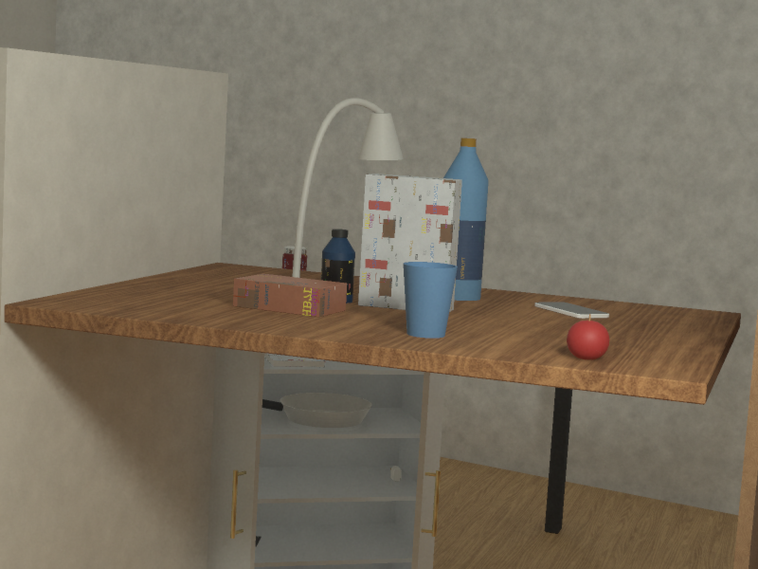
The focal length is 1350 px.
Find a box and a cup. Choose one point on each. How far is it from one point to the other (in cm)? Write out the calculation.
Box: at (290, 295), depth ≈ 231.4 cm
Cup: at (428, 297), depth ≈ 212.9 cm
Difference in the image plane ≈ 23.0 cm
Depth difference = 231.4 − 212.9 = 18.5 cm
Total distance = √(difference in the image plane² + depth difference²) = √(23.0² + 18.5²) = 29.5 cm
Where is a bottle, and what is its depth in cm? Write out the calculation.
Location: (339, 261)
Edges: (321, 264), (353, 266)
Apparent span = √((353 − 321)² + (266 − 264)²) = 32 px
Real span ≈ 5.9 cm
Depth = focal length × real span ÷ apparent span = 1350 × 5.9 ÷ 32 = 248.9 cm
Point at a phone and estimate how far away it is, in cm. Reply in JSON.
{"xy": [571, 310], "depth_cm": 250.6}
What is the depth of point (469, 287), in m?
2.616
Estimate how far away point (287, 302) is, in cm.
231.7
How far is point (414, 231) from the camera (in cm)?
242.2
